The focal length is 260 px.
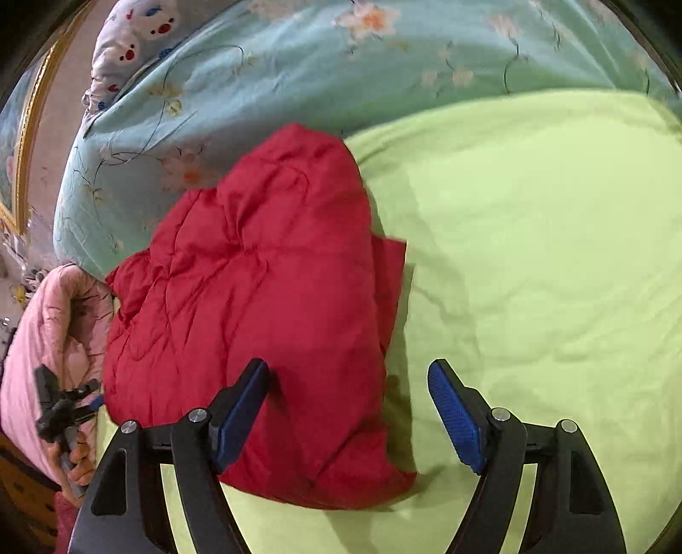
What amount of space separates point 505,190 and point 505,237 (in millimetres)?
49

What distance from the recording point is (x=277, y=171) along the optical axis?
212 mm

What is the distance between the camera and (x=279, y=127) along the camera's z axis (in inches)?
10.79

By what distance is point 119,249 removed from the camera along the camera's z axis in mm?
427

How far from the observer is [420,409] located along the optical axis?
0.152 m

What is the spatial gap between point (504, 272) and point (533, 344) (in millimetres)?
55

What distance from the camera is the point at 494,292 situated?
16.0cm

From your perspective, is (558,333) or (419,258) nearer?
(558,333)

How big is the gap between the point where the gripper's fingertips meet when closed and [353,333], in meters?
0.014

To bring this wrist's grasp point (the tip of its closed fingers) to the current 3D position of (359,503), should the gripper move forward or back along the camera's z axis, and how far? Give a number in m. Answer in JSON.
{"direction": "back", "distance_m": 0.026}

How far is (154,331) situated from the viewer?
0.192m

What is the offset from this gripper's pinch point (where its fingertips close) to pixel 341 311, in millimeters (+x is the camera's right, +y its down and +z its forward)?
(-3, -25, 5)

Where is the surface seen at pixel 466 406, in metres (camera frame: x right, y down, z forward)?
(0.041, 0.039, 0.074)

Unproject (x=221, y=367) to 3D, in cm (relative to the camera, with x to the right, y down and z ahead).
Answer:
(-7.4, 4.7, 14.2)

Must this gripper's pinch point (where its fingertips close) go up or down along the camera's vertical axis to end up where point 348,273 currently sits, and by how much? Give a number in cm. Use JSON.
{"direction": "up", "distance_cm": 4.5}

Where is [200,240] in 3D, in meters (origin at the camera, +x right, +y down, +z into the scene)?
(-0.133, -0.044, 0.216)

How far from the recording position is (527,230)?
0.160m

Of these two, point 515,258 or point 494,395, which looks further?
point 515,258

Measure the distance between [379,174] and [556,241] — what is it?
189 millimetres

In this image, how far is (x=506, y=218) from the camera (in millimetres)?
174

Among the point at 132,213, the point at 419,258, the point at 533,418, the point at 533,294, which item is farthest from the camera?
the point at 132,213

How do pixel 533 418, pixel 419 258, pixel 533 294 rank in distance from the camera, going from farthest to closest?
1. pixel 419 258
2. pixel 533 294
3. pixel 533 418

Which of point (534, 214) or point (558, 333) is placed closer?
point (558, 333)

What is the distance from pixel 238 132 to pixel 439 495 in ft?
1.332

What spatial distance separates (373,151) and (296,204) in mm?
146

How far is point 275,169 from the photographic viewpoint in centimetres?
21.3

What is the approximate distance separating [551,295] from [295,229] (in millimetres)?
179
